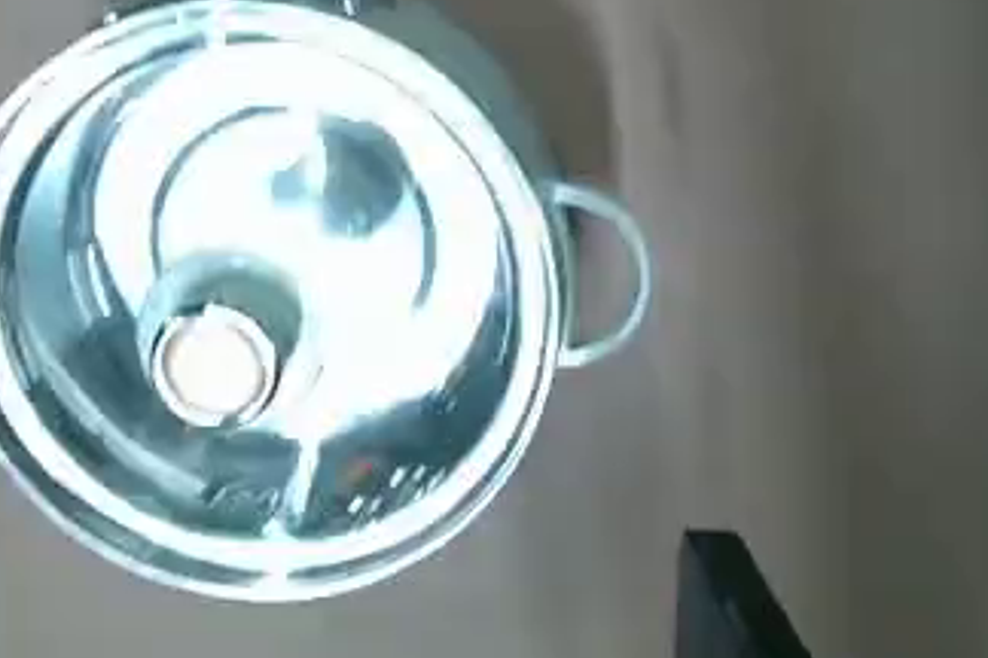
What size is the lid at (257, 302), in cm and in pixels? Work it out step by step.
Real size ≈ 24.3 cm
Endpoints: (34, 79), (472, 516)
Apparent size = √((472 − 34)² + (516 − 79)²) = 619 px
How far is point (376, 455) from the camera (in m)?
0.519
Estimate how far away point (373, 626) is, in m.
0.626
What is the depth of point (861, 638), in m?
0.607
